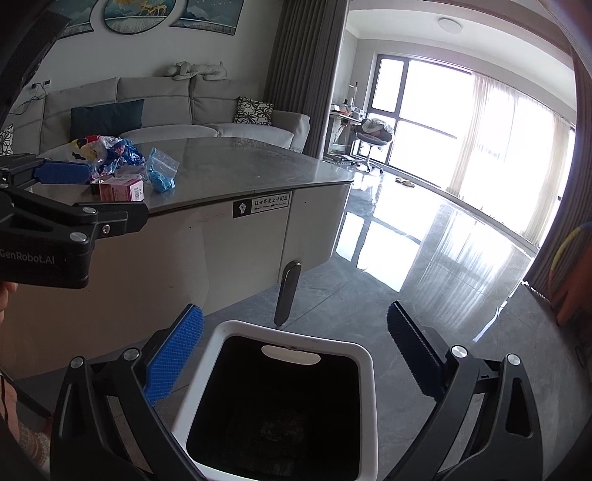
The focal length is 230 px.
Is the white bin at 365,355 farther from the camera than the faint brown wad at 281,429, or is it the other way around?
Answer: the faint brown wad
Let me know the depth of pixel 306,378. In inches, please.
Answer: 11.8 inches
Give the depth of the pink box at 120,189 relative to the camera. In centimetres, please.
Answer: 22.0 centimetres
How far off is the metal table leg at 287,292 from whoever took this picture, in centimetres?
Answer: 54.8 centimetres
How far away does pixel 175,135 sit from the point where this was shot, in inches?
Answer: 48.5 inches
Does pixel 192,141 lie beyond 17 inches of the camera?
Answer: yes
